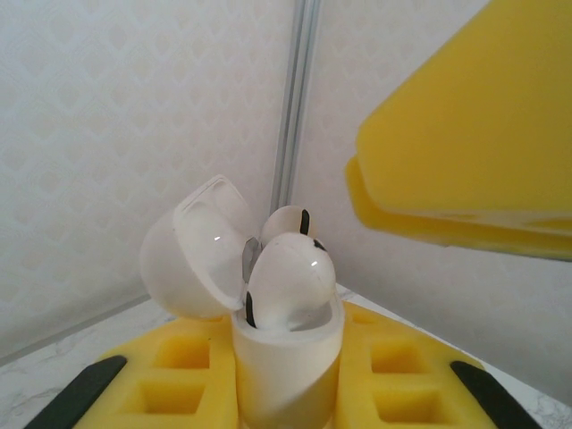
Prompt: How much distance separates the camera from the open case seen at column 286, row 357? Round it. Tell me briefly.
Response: The camera is 6 cm from the open case seen at column 286, row 357.

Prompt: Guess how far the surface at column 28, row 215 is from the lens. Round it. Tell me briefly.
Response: Close to 43 cm.

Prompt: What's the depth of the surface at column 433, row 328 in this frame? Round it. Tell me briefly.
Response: 69 cm.

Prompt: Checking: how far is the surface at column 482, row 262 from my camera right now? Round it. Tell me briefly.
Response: The depth is 60 cm.

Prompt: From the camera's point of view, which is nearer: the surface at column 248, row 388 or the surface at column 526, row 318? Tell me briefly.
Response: It's the surface at column 248, row 388.

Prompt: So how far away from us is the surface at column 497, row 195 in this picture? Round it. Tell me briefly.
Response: Close to 4 cm.

